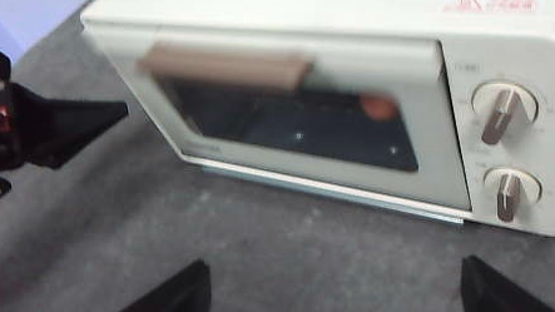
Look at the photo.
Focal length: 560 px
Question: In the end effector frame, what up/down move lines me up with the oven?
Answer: up: 0.5 inches

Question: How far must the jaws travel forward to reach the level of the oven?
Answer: 8.7 inches

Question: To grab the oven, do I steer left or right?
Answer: right

